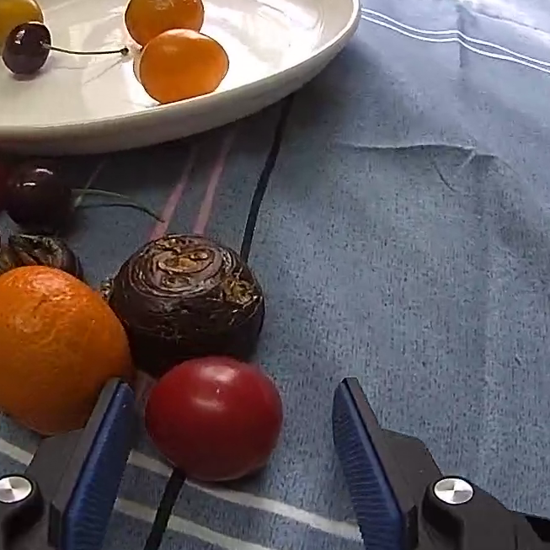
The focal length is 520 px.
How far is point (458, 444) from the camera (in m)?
0.12
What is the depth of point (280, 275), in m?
0.17
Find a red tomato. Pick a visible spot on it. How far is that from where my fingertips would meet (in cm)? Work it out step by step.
Where the fingertips would meet: at (237, 403), depth ≈ 12.9 cm
Red tomato: at (214, 418), depth ≈ 11.1 cm
Ahead = object depth - fingertip depth = 11.1 - 12.9 = -1.8 cm
Right of the fingertips ≈ -0.5 cm
Down from the fingertips ≈ -0.2 cm
Distance = √(ahead² + right² + down²) = √((-1.8)² + (-0.5)² + (-0.2)²) = 1.9 cm
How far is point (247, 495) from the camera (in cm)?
11.9
